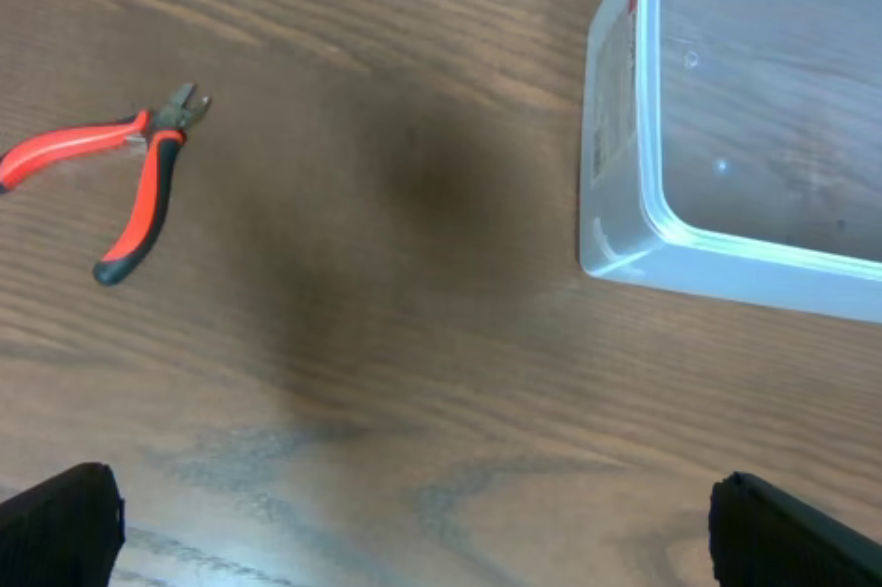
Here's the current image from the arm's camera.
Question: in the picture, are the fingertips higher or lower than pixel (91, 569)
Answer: The fingertips are higher in the picture.

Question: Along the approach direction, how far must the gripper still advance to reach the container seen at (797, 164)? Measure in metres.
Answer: Looks like 0.285 m.

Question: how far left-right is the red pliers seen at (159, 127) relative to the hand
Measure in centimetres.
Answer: Approximately 13.1 cm left.

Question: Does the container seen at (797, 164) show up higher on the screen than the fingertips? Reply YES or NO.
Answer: YES.

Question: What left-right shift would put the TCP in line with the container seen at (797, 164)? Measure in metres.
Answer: Around 0.226 m right.

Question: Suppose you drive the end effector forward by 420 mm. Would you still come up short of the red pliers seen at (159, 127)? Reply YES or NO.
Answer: NO.

